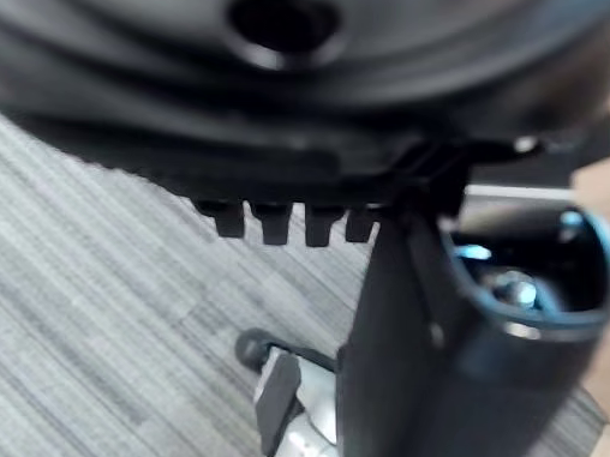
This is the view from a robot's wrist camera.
closer to camera: the spot at pixel column 594, row 162 or the spot at pixel column 40, row 395?
the spot at pixel column 594, row 162
In this picture, how far from the camera is the spot at pixel column 216, row 313 in centimeters?
approximately 52.2 centimeters
Tell me how far into the scene the spot at pixel column 198, row 340 sits, measured from the camera. Give it in centimeters.
approximately 51.0 centimeters
For this image, determine the depth of the spot at pixel column 542, row 92. Give it in centimeters.
approximately 4.6 centimeters
Report the point-to-point distance between the spot at pixel column 40, row 395 and the spot at pixel column 542, row 92. Give it in centimeters.
approximately 62.5 centimeters
Estimate depth: the spot at pixel column 21, row 298. Give it in centimeters.
approximately 49.9 centimeters
Not the pixel distance, the real one: how far is the spot at pixel column 24, row 362 from the spot at pixel column 21, row 298 in centimeters?
approximately 9.0 centimeters
Estimate how far from the lens the spot at pixel column 24, row 362 is. Give it in centimeters.
approximately 47.7 centimeters
